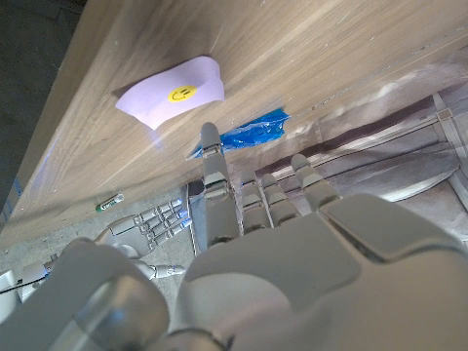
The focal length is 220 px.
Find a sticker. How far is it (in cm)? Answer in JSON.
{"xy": [184, 92], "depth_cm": 17.9}
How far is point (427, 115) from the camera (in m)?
0.606
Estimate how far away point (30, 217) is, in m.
0.433
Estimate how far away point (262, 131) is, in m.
0.405
